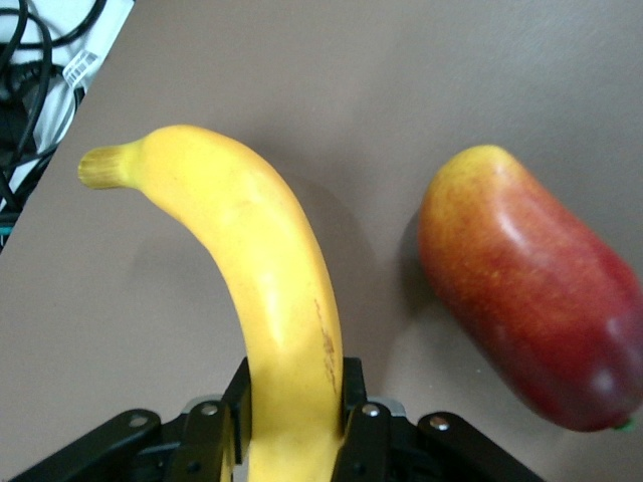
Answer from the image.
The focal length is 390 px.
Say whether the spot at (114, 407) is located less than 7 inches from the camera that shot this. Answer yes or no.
no
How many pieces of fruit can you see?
Two
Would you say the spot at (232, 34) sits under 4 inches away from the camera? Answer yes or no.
no
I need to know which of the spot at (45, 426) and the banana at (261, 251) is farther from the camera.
the spot at (45, 426)
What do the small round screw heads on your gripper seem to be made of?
Metal
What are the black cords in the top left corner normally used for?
Carrying power or data
